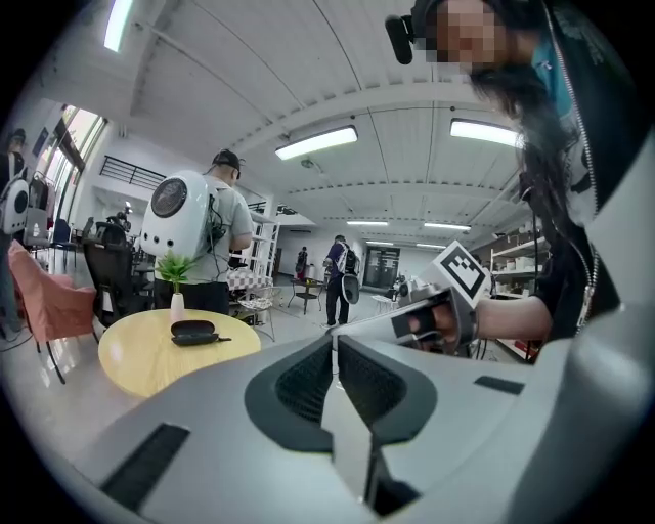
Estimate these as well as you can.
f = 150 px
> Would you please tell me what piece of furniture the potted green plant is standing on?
The plant is standing on the round yellow table.
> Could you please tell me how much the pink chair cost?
Sorry, the photo can't show its price.
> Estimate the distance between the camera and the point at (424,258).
516 cm.
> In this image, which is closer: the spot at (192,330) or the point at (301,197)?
The spot at (192,330).
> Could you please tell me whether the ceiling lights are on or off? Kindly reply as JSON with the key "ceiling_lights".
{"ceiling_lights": "on"}
